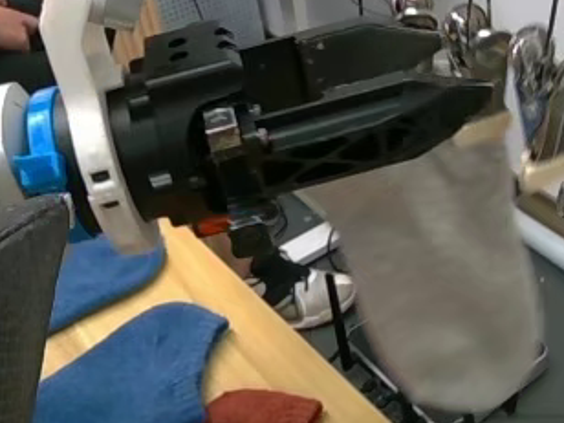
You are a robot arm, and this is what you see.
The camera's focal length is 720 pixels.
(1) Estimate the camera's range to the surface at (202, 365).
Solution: About 17.0 in.
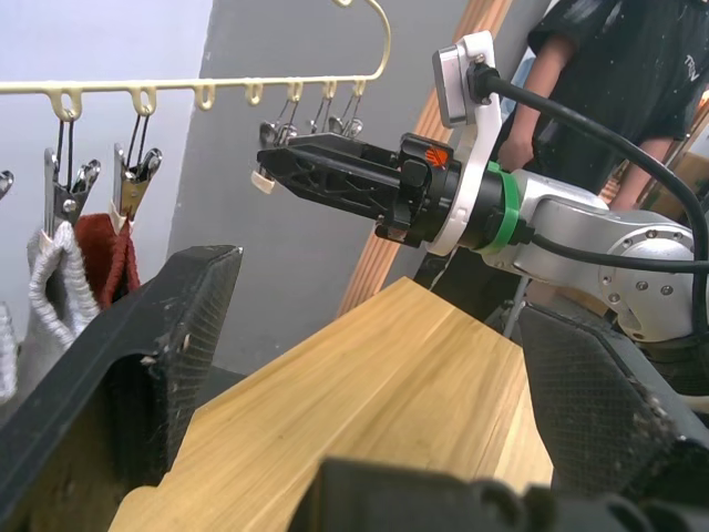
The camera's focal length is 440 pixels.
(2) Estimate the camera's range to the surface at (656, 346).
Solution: About 9.2 in.
